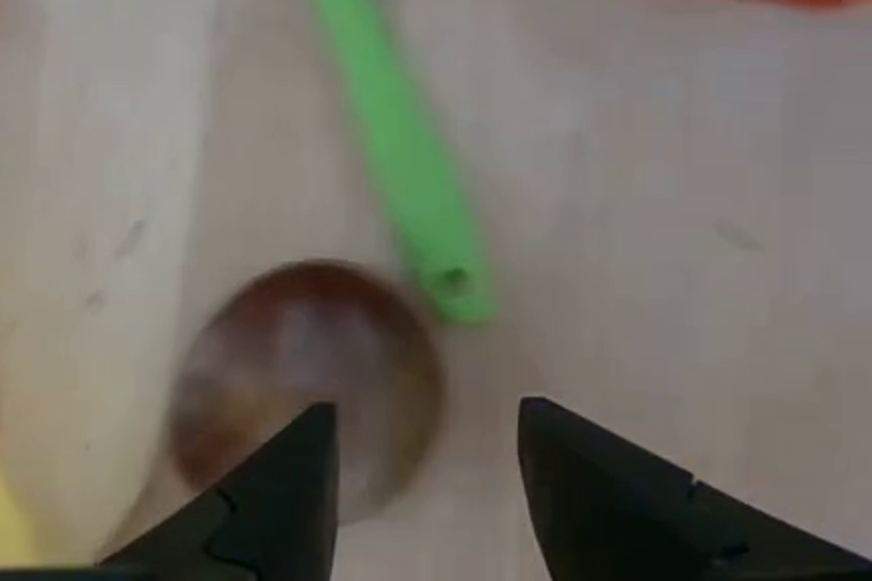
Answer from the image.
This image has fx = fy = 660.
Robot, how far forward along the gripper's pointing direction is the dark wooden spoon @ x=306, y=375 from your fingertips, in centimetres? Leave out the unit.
4.0
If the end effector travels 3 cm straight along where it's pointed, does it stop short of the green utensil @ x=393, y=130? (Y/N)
Y
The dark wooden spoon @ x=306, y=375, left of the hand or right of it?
left
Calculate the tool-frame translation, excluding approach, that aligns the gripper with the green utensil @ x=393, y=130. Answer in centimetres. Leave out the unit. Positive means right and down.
[-0.3, -4.2]
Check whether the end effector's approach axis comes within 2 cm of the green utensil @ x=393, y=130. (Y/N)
N
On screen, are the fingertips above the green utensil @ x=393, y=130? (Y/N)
N
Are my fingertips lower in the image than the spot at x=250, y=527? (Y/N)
N
